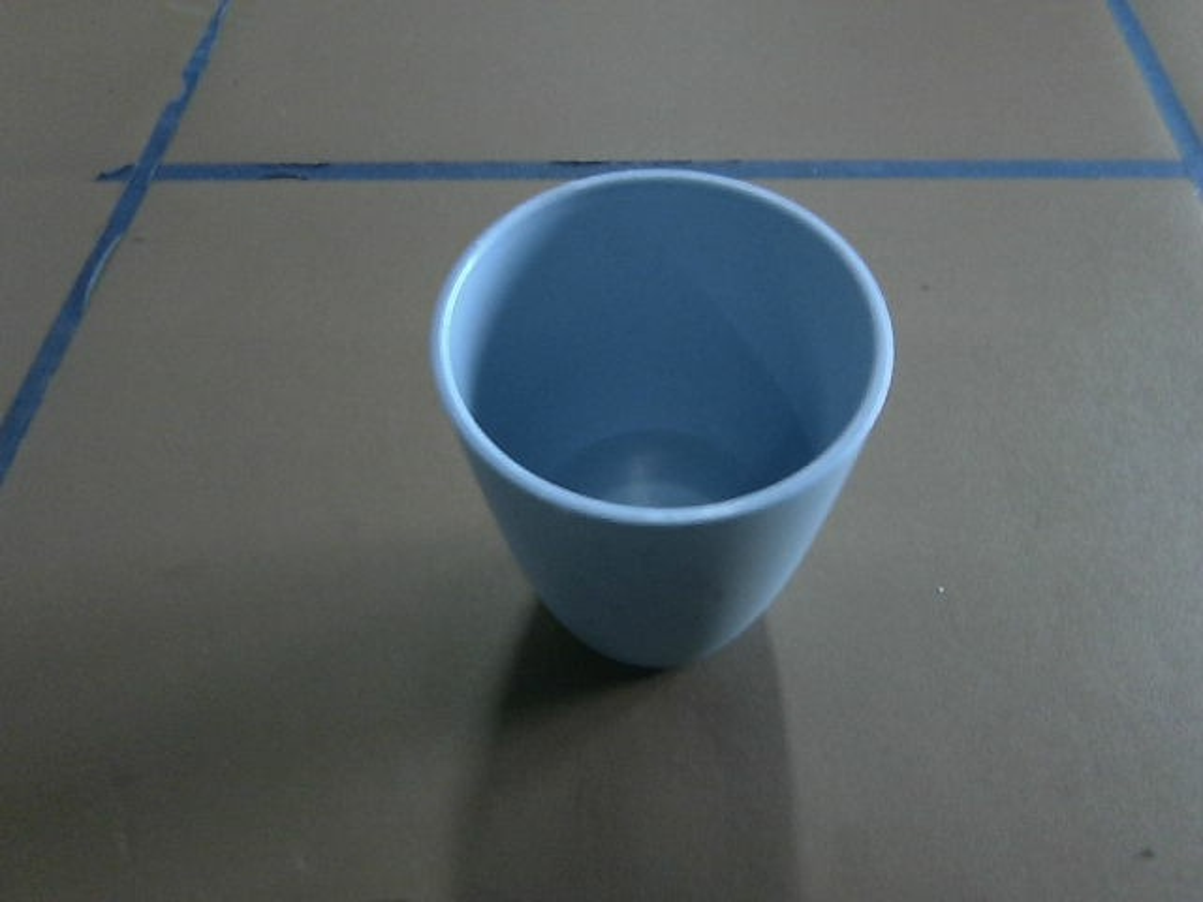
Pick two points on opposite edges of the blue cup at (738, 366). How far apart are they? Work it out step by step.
True size ≈ 7.7 cm
Edges: (485, 493), (882, 295)
Apparent size = √((882 − 485)² + (493 − 295)²) = 444 px
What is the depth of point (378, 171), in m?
0.336
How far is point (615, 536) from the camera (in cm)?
13.5
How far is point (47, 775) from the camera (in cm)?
21.5
